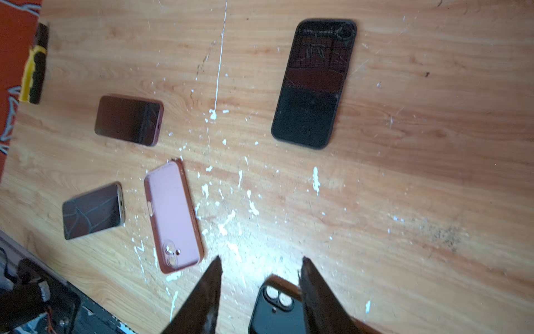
1. Moving the black case @ (274,312) horizontally to reach the pink case @ (173,215): right or left?
Left
2. Given that the pink case @ (173,215) won't move, must the dark phone @ (315,83) go left or right to reach it?
Left
3. If the robot picked up the silver-edged phone @ (92,211) and carried it over to the dark phone @ (315,83), would it move up or down in the image?
Up
4. The black case @ (274,312) won't move. To reach it, does the dark phone @ (315,83) go up or down in the image?
Down
5. Which way should someone move the silver-edged phone @ (92,211) so it appears centred left-to-right in the photo, with the camera unchanged?
Right
